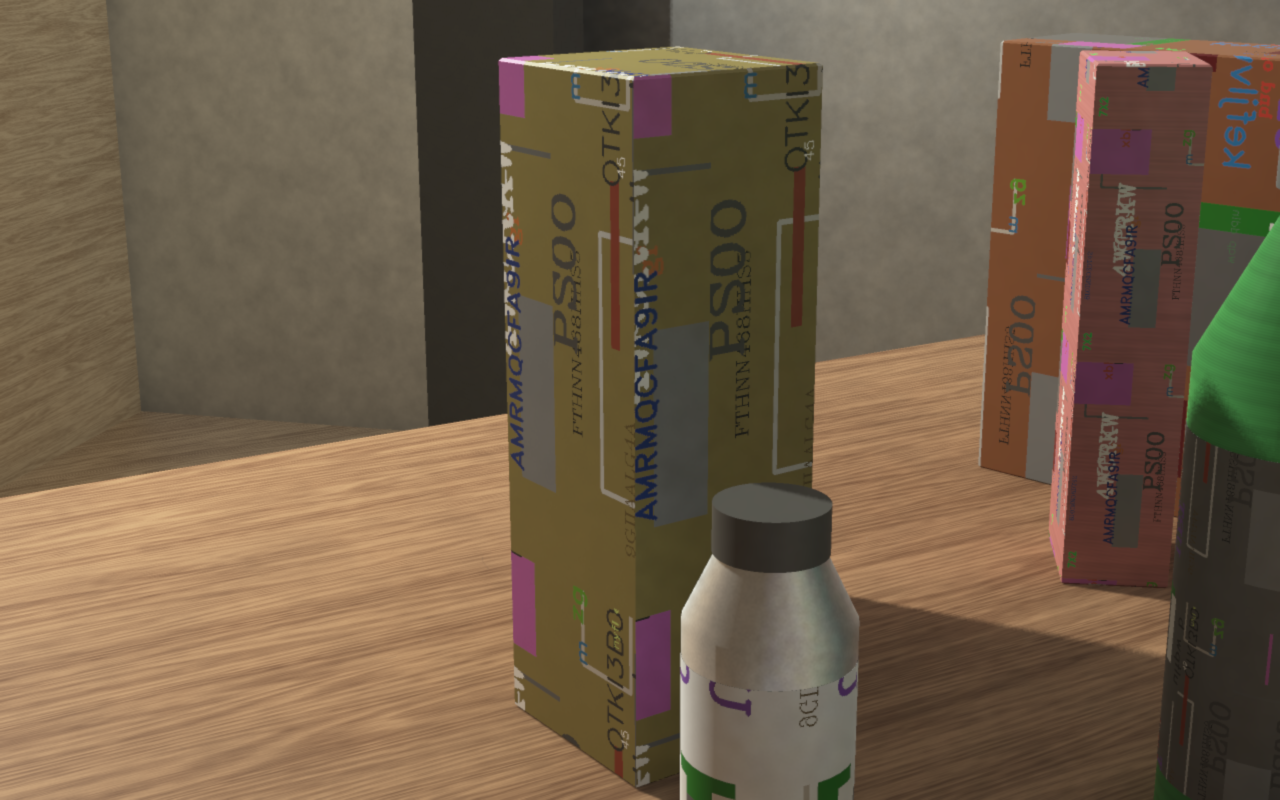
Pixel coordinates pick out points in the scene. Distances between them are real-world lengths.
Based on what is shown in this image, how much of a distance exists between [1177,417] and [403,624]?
284mm

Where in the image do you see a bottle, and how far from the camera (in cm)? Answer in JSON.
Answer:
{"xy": [769, 655], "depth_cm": 42.6}

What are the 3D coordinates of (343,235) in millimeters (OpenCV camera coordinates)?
(-620, -344, 3680)

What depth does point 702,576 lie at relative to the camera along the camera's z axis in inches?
17.49

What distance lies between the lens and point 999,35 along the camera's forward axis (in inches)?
127.79

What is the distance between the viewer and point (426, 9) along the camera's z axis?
330.5cm

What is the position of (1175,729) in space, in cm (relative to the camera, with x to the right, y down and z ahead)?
(14.3, 8.8, 47.1)

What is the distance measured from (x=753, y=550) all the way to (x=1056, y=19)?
2.97 m

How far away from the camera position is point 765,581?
1.407 feet

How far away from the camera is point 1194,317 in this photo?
27.35 inches

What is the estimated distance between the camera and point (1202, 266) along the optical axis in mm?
688

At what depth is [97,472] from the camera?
350.5 cm

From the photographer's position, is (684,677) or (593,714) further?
(593,714)

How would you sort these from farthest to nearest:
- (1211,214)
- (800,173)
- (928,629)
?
(1211,214)
(928,629)
(800,173)

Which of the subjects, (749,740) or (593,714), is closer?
(749,740)

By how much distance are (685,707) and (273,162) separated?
3.37m

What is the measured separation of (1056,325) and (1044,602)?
0.495 feet

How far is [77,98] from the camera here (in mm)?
3588
